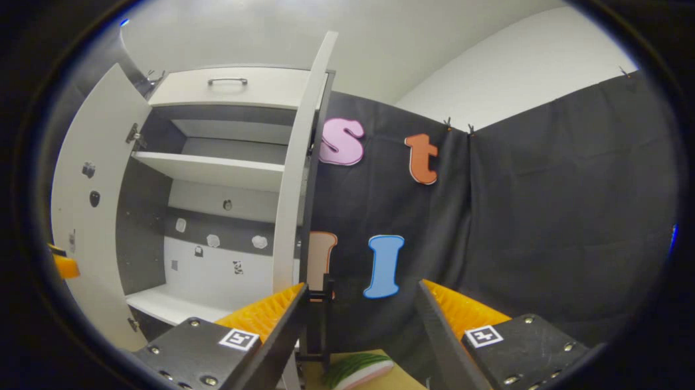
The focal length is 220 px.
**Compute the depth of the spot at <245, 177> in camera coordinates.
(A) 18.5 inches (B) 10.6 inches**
A

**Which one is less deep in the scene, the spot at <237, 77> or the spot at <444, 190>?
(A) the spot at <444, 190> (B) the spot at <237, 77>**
B

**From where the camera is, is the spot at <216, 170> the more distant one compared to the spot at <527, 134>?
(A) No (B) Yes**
A

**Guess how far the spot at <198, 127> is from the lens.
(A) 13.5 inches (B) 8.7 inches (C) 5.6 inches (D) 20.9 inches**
D

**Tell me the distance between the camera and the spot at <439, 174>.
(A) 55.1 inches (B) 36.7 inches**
B

